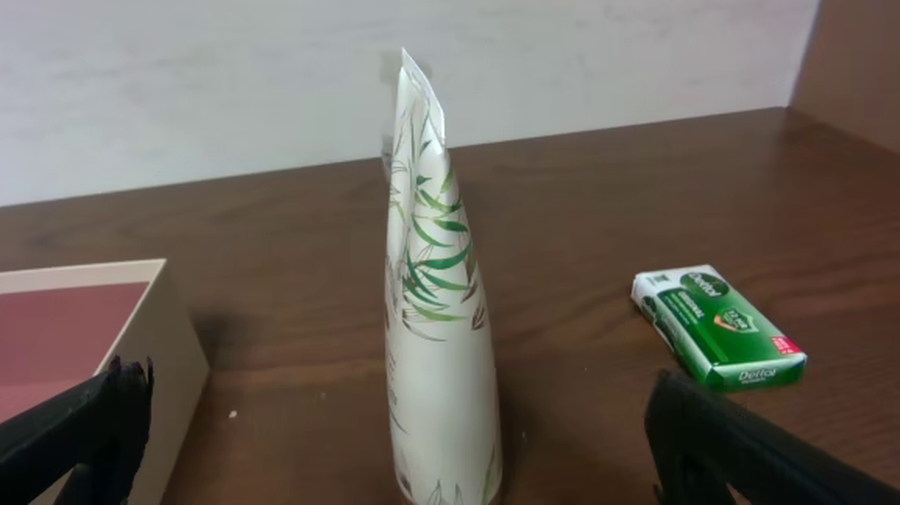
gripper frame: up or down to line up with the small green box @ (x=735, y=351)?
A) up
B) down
B)
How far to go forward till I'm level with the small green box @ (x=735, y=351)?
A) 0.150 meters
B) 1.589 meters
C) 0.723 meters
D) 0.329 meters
A)
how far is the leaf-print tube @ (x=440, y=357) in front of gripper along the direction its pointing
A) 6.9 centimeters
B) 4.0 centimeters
A)
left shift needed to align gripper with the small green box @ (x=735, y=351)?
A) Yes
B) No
B)
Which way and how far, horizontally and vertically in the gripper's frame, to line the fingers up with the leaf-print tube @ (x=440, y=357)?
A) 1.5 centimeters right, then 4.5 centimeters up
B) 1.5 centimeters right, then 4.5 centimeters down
B)
